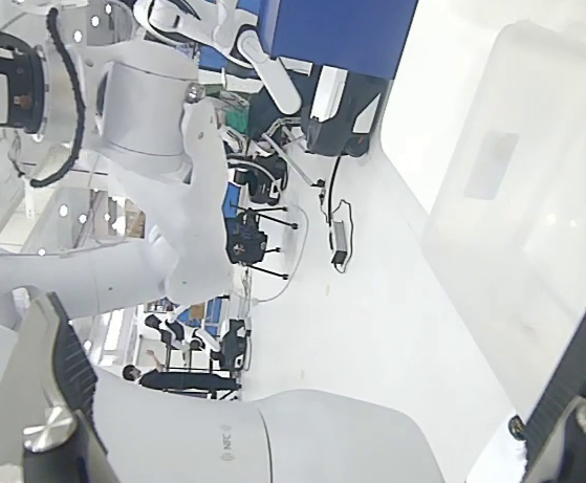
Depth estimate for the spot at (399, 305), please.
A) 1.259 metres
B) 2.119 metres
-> B)
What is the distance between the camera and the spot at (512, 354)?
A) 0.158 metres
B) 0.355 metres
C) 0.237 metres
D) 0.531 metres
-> B)
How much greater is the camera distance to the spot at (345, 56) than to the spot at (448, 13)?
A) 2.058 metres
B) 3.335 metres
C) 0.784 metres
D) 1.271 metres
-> C)
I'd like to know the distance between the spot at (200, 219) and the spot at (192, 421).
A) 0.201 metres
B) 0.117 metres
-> A)
